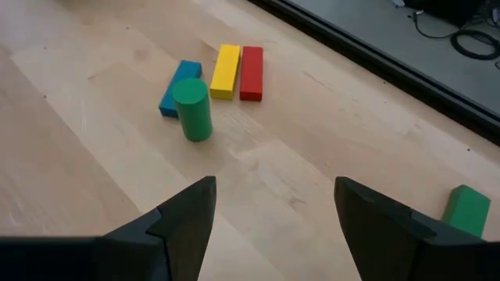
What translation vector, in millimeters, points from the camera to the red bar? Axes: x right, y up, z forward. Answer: -1, 99, 301
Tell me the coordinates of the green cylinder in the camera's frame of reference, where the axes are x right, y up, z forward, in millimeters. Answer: -53, 43, 213
